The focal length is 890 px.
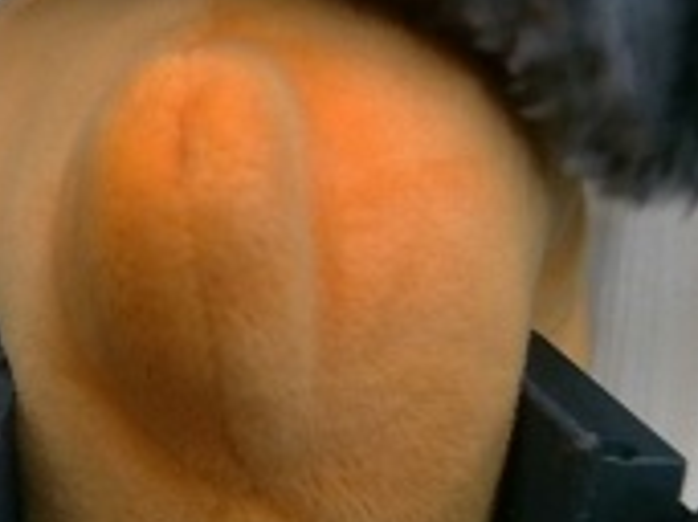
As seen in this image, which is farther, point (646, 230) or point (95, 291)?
point (646, 230)

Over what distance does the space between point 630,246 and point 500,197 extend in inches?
7.04

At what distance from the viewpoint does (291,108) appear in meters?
0.076

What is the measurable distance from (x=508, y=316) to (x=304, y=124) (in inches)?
1.02

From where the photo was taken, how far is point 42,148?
8.5 cm

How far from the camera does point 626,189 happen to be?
3.81 inches

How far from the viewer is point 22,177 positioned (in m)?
0.086

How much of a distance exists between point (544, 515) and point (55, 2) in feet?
0.254

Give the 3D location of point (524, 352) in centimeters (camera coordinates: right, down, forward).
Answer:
(1.6, 0.9, 9.0)

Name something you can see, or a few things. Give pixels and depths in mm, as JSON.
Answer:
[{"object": "orange plush toy", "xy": [234, 377], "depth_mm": 73}]

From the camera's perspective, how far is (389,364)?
78mm

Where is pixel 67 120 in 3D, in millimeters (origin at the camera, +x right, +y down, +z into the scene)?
(-28, -14, 85)

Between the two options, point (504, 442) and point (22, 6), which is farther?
point (22, 6)

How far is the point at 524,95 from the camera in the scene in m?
0.090

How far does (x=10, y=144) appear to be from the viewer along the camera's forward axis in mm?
90

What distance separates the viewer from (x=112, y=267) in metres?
0.071

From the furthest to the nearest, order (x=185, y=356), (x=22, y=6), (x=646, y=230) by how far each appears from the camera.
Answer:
1. (x=646, y=230)
2. (x=22, y=6)
3. (x=185, y=356)

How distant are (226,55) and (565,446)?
4.4cm
